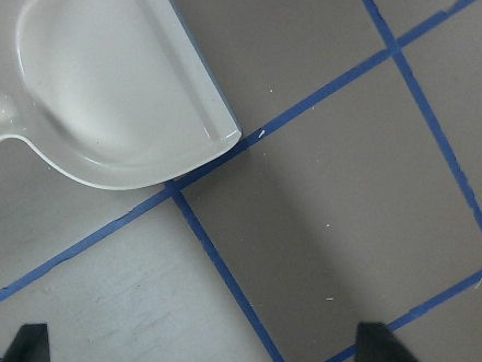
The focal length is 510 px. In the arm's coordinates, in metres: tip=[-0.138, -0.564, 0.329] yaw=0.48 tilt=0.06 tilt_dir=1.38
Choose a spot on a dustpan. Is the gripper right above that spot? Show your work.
Dustpan: pixel (103, 84)
Where the gripper would land: (174, 189)
Error right in the image ≈ -0.063 m
Error up in the image ≈ 0.098 m
Image right, in the arm's axes = (cos(yaw), sin(yaw)) = (cos(0.48), sin(0.48)) = (0.887, 0.462)
Image up, in the arm's axes = (-sin(yaw), cos(yaw)) = (-0.462, 0.887)
Move = error right * image right + error up * image up = -0.063 * (0.887, 0.462) + 0.098 * (-0.462, 0.887) = (-0.101, 0.058) m
New position = tip + move = (-0.138, -0.564) + (-0.101, 0.058) = (-0.239, -0.506) m
Distance to move = sqrt((-0.101)^2 + 0.058^2) = 0.116 m
Lined up (within 0.02 m)? 0.116 >= 0.02, so no
